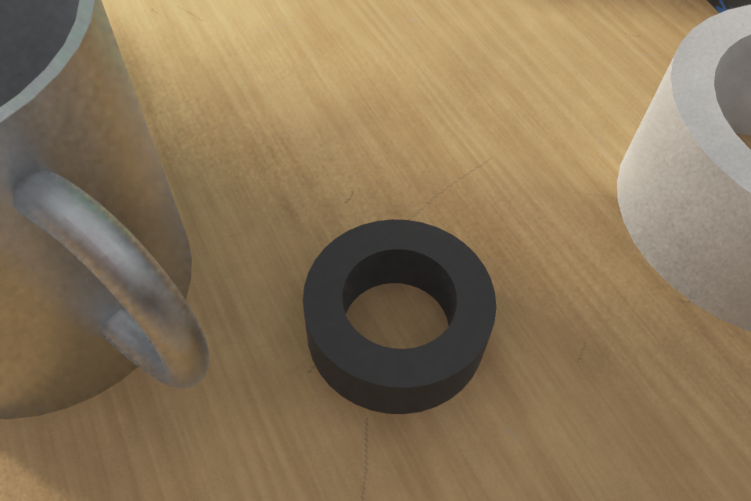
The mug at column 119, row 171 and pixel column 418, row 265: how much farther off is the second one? 4.9 centimeters
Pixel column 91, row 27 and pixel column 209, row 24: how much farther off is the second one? 14.9 centimeters
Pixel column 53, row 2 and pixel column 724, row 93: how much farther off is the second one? 6.5 centimeters
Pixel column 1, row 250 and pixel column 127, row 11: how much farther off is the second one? 15.2 centimeters
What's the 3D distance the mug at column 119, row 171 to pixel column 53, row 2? 5.2 centimeters
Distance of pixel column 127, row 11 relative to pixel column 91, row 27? 17.1 centimeters
